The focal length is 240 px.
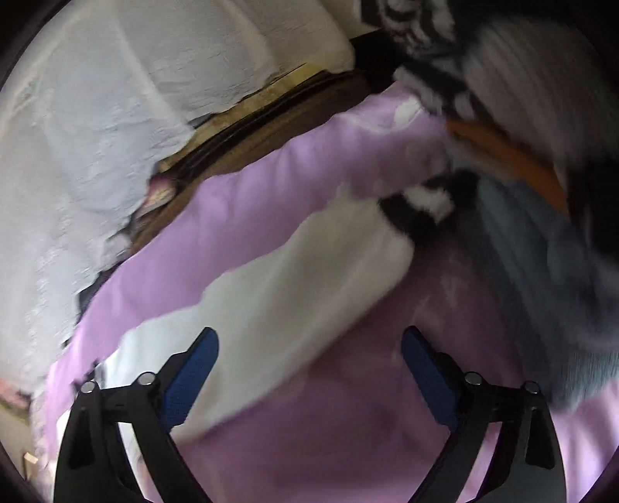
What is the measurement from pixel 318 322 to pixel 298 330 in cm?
1.3

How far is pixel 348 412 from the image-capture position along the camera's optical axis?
0.329 ft

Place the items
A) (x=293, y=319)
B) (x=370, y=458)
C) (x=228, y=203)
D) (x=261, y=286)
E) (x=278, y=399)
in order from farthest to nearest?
(x=228, y=203) > (x=261, y=286) > (x=293, y=319) > (x=278, y=399) > (x=370, y=458)

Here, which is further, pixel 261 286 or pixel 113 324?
pixel 113 324

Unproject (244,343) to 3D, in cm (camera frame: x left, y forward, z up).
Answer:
(4.4, 14.8, -5.4)

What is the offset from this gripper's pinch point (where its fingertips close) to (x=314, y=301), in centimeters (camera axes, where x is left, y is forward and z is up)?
(-0.1, 1.7, 1.2)

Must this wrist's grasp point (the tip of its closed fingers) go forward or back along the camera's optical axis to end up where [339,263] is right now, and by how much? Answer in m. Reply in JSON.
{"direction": "forward", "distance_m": 0.025}

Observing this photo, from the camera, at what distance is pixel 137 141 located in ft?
1.097

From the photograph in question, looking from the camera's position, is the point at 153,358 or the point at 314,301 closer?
the point at 314,301

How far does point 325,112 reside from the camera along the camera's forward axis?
1.626ft

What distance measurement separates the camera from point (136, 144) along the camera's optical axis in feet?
1.106

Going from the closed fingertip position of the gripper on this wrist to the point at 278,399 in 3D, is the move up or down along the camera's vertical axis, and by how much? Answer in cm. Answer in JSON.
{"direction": "down", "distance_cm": 4.1}

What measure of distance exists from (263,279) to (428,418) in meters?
0.136

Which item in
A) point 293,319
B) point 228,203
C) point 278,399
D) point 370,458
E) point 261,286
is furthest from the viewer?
point 228,203

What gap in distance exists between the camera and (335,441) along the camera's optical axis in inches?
3.64

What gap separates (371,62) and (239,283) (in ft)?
2.100

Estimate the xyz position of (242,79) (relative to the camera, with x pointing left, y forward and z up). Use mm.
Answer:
(146, 377, 386)

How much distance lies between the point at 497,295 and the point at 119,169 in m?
0.596

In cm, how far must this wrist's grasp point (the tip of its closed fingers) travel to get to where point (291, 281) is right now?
4.0

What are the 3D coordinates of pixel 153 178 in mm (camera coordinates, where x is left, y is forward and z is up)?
(343, 412, 182)

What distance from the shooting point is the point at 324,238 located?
16.8 cm

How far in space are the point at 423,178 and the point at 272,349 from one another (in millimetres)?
166

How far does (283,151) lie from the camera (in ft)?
0.844

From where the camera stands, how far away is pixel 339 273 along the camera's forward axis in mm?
150

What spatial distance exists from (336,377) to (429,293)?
0.224ft

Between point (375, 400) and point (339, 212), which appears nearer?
point (375, 400)

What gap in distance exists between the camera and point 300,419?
0.348 ft
